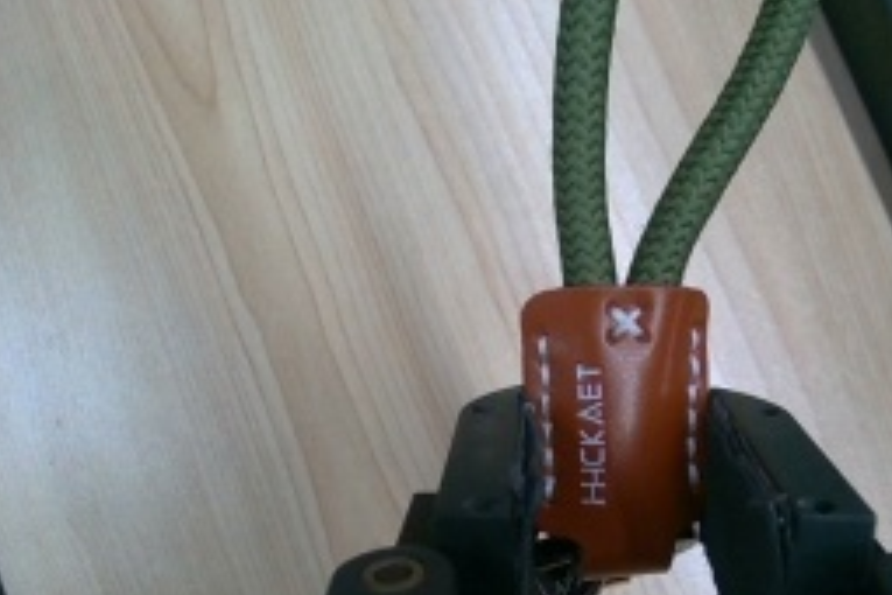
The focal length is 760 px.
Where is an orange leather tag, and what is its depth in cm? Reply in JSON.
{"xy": [613, 365], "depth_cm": 9.3}
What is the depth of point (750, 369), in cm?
22.5
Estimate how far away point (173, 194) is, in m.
0.22
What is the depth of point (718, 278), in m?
0.23
